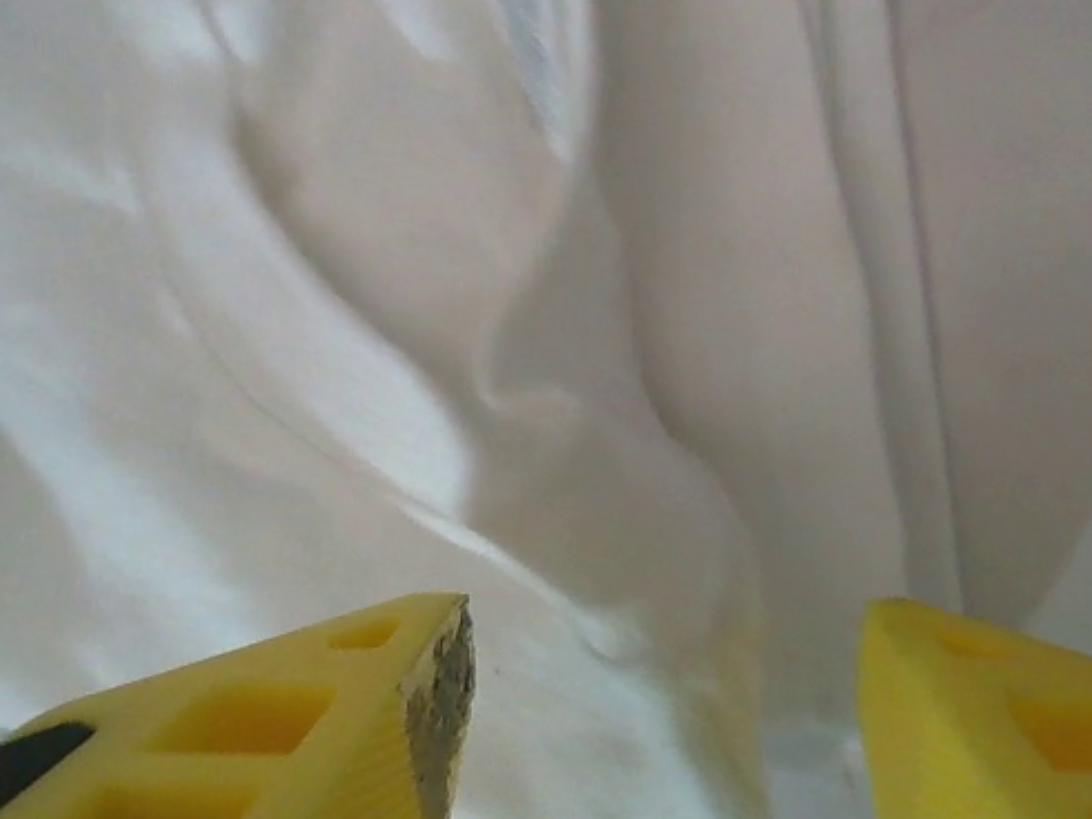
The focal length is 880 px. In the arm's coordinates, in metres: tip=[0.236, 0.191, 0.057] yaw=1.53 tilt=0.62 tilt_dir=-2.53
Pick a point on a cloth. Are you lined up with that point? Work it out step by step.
Cloth: pixel (703, 461)
Where the gripper would land if it went straight down: (767, 560)
Gap right in the picture: about -0.012 m
Gap up in the picture: about 0.014 m
Picture right, in the arm's axes = (cos(yaw), sin(yaw)) = (cos(1.53), sin(1.53)) = (0.041, 0.999)
Picture up, in the arm's axes = (-sin(yaw), cos(yaw)) = (-0.999, 0.041)
Move = gap right * picture right + gap up * picture up = -0.012 * (0.041, 0.999) + 0.014 * (-0.999, 0.041) = (-0.014, -0.011) m
Goal = tip + move = (0.236, 0.191) + (-0.014, -0.011) = (0.222, 0.180) m
Distance to move = sqrt((-0.014)^2 + (-0.011)^2) = 0.018 m
Lined up (within 0.02 m)? 0.018 < 0.02, so yes
